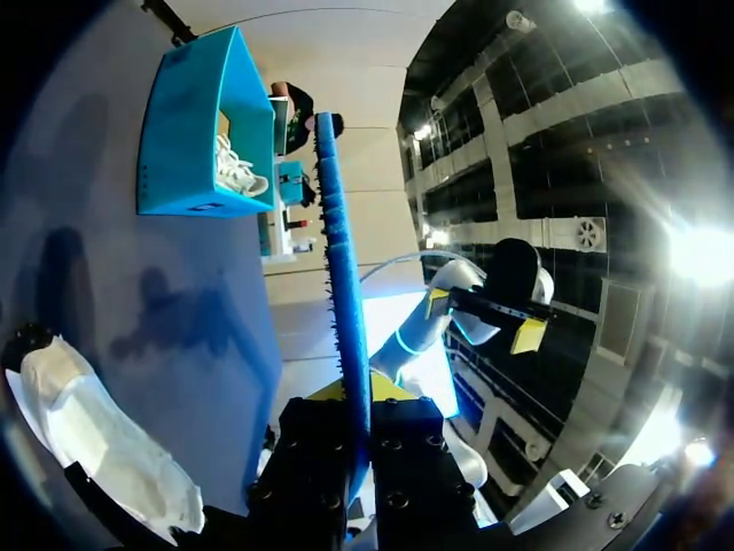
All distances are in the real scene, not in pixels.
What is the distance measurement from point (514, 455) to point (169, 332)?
6.050 m

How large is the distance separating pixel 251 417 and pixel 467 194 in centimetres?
507.6

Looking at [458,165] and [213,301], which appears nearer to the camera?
[213,301]

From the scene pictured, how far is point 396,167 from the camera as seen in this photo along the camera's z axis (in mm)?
2417

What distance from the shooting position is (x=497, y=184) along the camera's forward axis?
3663mm

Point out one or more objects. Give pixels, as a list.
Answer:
- insole (342, 254)
- shoe (93, 431)

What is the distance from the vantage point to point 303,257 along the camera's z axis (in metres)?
2.181

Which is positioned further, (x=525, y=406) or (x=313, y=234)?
(x=525, y=406)

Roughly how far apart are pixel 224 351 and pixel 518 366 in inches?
187.90

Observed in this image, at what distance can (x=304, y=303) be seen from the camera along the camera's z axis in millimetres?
2172

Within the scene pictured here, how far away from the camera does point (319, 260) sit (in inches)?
86.70

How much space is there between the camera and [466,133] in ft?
13.081

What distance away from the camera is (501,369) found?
161.61 inches

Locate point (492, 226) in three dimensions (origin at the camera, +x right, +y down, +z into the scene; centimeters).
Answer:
(238.3, -102.0, 398.9)

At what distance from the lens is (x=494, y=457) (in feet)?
13.255

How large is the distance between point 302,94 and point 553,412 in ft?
17.721

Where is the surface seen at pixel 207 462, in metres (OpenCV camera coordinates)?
(-0.284, 0.325, 0.274)

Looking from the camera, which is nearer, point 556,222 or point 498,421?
point 556,222
